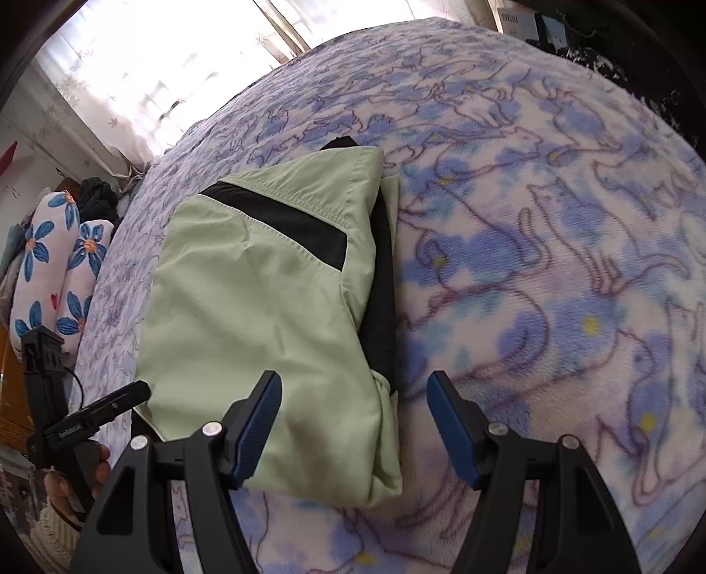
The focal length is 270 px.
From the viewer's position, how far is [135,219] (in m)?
0.612

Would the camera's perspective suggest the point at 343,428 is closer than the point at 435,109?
Yes

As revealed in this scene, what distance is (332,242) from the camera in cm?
18.9

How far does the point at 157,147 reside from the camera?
3.224 feet

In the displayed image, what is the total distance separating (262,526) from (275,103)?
69.6cm

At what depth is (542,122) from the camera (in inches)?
6.91

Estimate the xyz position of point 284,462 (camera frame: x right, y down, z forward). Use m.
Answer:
(-0.035, 0.080, 0.117)

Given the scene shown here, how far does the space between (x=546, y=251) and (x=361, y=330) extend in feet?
0.420

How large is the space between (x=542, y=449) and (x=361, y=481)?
7.7 cm

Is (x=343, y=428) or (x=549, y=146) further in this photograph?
(x=549, y=146)

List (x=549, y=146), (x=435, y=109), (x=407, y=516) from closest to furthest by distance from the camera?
(x=407, y=516), (x=549, y=146), (x=435, y=109)

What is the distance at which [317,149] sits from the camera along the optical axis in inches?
12.02

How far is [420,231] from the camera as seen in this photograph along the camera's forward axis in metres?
0.191

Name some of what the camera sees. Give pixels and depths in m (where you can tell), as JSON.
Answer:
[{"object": "bright curtained window", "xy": [155, 58]}, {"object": "blanket", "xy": [552, 221], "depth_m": 0.144}]

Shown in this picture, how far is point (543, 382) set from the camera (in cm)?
11.1

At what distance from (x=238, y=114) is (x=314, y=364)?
747 mm

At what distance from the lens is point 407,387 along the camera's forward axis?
0.486 ft

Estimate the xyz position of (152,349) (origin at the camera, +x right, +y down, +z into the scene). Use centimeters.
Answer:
(-19.3, 4.3, 20.4)
